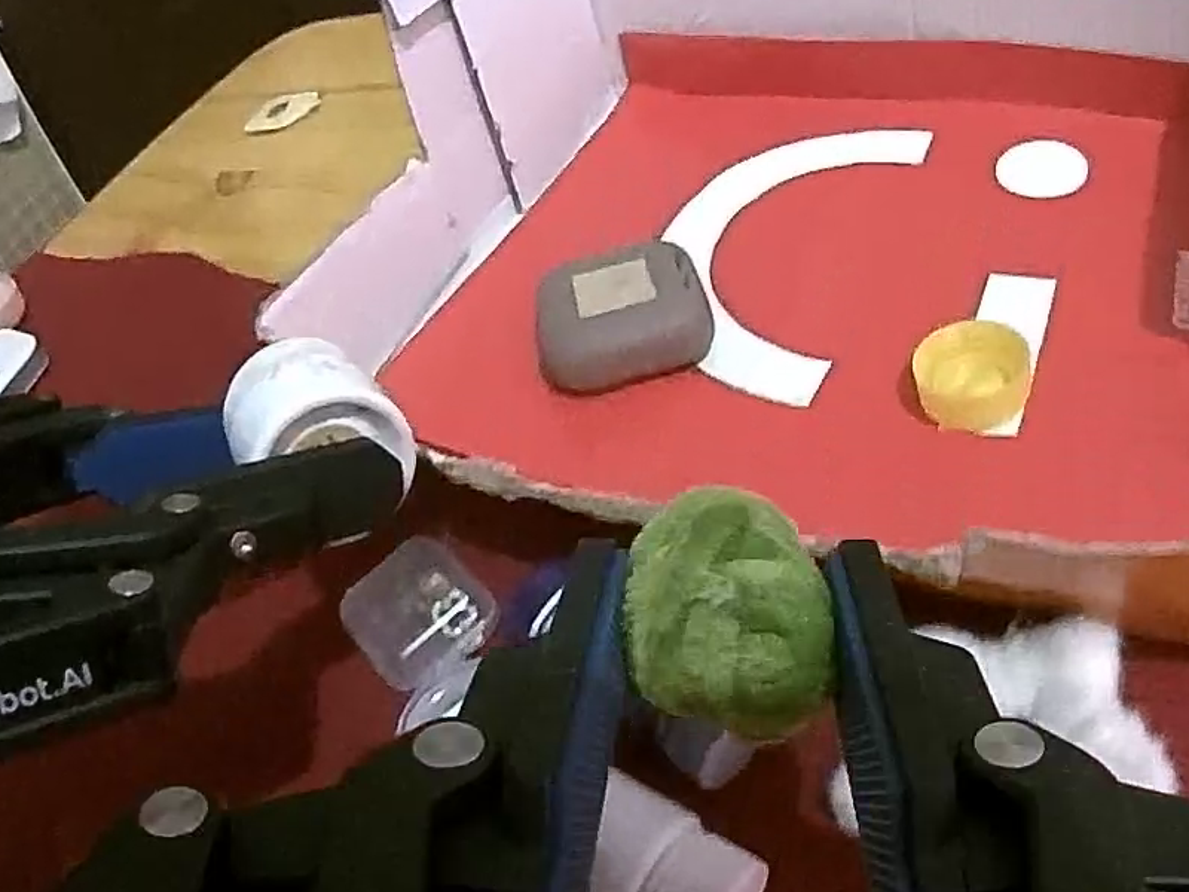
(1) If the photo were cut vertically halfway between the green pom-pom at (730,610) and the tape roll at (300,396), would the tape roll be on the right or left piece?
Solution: left
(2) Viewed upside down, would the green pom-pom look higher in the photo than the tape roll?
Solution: yes
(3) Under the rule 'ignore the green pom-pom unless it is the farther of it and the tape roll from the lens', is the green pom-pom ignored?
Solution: yes
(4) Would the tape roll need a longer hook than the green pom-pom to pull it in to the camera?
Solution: yes
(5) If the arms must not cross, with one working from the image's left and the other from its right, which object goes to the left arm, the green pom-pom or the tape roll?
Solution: the tape roll
